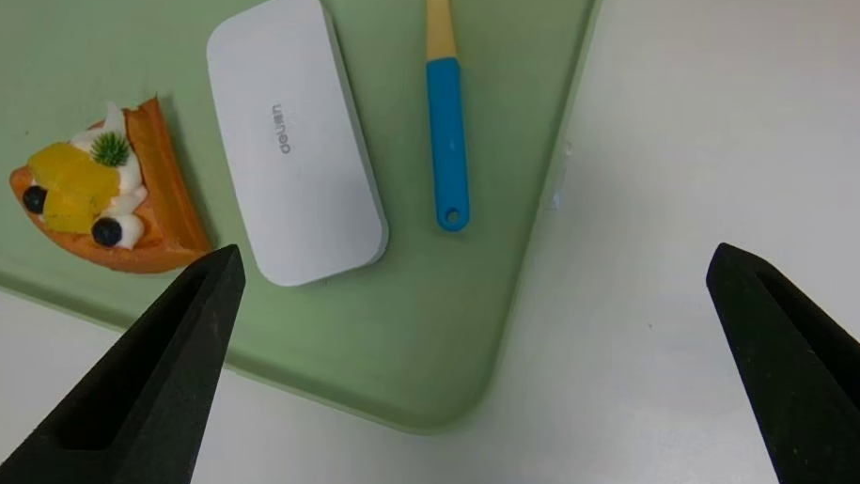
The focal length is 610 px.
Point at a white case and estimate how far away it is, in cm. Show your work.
Location: (295, 135)
Edge pixels: (256, 5), (329, 276)
Span in pixels = √((329 - 256)² + (276 - 5)²) = 281 px
True span ≈ 13.0 cm
Depth = focal length × true span / span in pixels = 610 × 13.0 / 281 = 28.2 cm
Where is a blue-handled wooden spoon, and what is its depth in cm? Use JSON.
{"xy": [445, 99], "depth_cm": 26.7}
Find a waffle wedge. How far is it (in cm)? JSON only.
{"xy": [101, 195], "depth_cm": 27.0}
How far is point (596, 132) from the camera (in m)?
0.269
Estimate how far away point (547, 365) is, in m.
0.271
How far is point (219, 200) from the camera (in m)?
0.311
